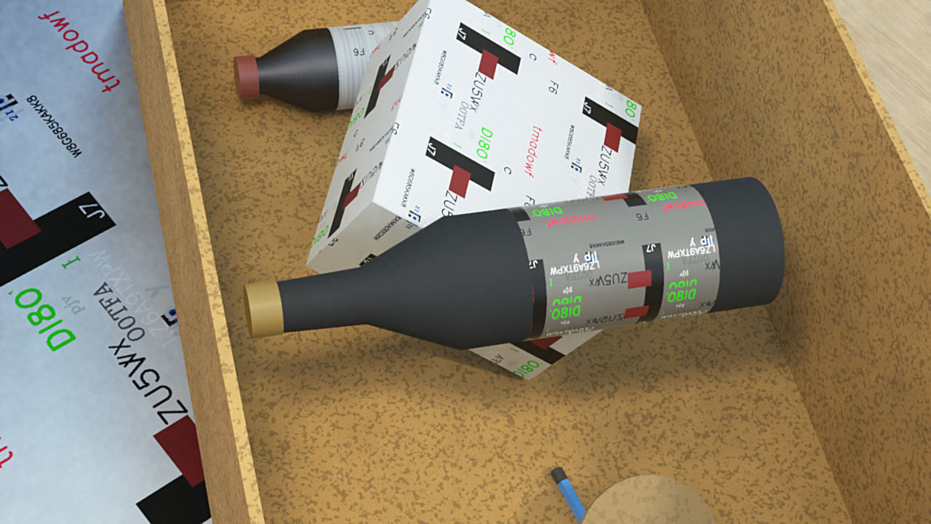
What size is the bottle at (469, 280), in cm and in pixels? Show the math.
Actual size ≈ 30.4 cm
Edges: (245, 313), (782, 234)
Size in the image = √((782 − 245)² + (313 − 234)²) = 543 px
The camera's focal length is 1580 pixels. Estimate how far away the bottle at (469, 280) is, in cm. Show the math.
Depth = focal length × actual size ÷ size in the image = 1580 × 30.4 ÷ 543 = 88.5 cm
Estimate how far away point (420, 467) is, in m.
0.980
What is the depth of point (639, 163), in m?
1.142
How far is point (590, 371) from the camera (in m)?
1.036
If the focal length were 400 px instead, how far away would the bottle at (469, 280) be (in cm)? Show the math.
Depth = focal length × actual size ÷ size in the image = 400 × 30.4 ÷ 543 = 22.4 cm
